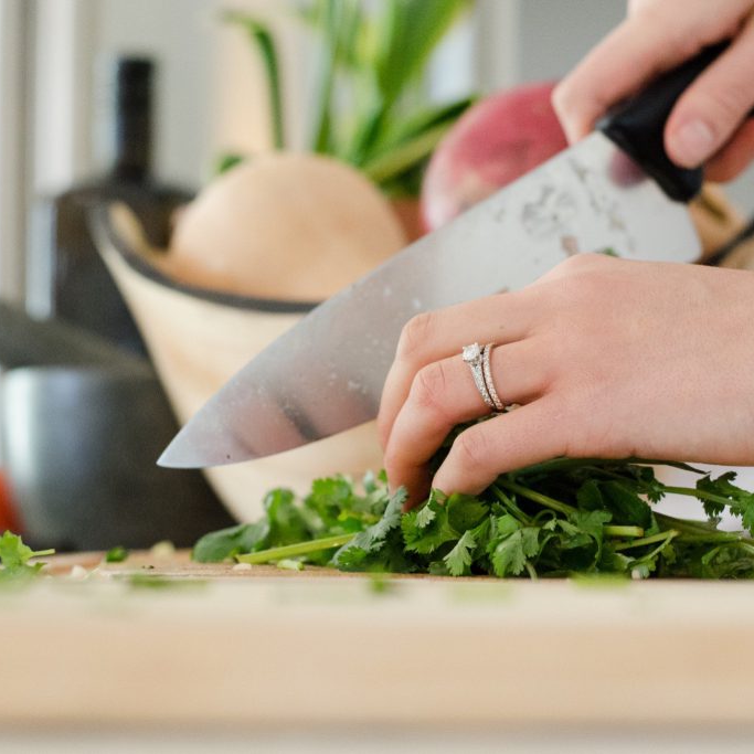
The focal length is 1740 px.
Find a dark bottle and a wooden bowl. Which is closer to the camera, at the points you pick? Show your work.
Dark bottle: pixel (121, 184), depth ~ 96.4 cm
Wooden bowl: pixel (218, 356), depth ~ 73.5 cm
Comparison: 73.5 < 96.4
Closer to the camera: wooden bowl
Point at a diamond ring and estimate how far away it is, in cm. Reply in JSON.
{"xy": [484, 374], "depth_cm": 52.8}
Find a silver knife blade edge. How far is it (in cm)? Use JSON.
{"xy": [429, 278], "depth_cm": 61.5}
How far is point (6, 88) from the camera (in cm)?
120.2
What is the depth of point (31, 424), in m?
0.782
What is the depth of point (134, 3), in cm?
127.4
